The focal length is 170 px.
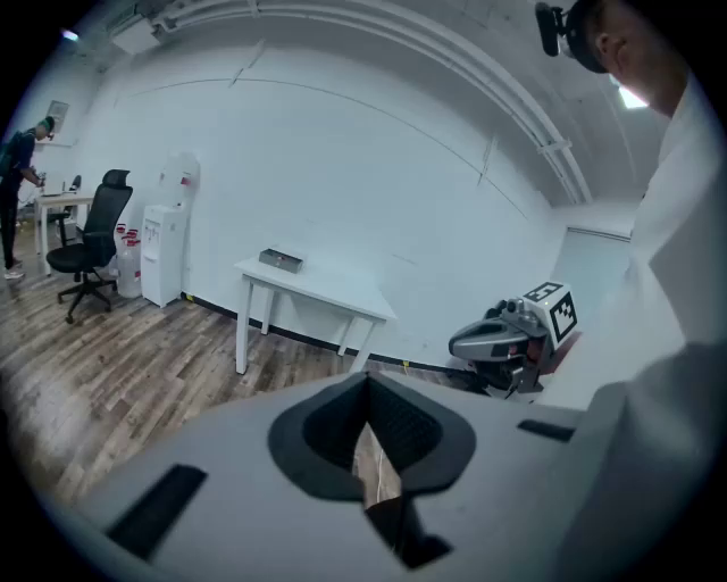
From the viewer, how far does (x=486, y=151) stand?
3.507 ft

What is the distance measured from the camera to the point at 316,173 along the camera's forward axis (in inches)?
42.14

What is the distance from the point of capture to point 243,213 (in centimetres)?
108.8

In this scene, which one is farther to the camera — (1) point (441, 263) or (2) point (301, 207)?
(1) point (441, 263)

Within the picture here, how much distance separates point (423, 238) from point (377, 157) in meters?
0.710

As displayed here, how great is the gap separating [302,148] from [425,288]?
148.5cm

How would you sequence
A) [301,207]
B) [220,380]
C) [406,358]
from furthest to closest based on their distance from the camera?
[406,358] > [301,207] > [220,380]

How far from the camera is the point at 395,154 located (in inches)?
41.96

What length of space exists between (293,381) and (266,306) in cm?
62.1

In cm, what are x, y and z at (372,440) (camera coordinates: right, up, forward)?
(5.0, -94.9, 87.8)

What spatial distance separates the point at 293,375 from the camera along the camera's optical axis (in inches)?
43.76

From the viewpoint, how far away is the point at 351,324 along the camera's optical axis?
4.797 feet

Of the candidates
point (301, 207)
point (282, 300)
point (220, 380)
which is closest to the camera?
point (220, 380)

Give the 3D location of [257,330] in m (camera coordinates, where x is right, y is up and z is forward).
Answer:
(-0.941, -0.351, 1.350)

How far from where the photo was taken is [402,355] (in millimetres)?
1680

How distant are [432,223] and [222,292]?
1870 mm

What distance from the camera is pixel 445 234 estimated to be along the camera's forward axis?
51.77 inches

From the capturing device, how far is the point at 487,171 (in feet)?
3.732

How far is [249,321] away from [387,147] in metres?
1.819

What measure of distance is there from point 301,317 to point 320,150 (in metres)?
1.321

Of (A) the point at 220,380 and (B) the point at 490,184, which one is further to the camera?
(B) the point at 490,184

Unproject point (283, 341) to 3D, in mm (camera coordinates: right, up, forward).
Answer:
(-705, -448, 1385)
